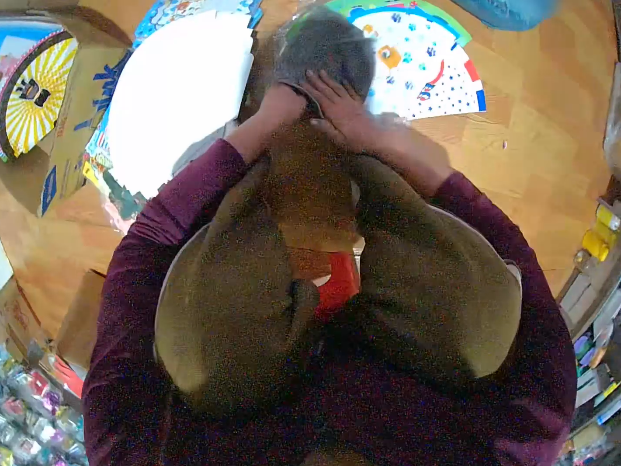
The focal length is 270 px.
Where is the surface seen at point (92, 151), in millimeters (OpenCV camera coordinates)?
(-470, -177, 419)

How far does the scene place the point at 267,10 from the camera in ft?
1.176

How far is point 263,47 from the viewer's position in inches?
15.26

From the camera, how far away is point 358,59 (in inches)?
14.80

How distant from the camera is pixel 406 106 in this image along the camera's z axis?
17.34 inches

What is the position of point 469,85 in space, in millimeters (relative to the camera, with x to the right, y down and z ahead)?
(325, -295, 412)

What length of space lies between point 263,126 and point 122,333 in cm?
29.4

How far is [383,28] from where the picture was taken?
0.354 meters

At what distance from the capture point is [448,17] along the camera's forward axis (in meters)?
0.332

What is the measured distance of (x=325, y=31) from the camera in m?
0.356

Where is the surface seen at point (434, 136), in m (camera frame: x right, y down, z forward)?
(0.256, -0.199, 0.487)

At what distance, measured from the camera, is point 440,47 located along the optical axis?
1.210 ft

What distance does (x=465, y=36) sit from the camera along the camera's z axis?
35.0cm
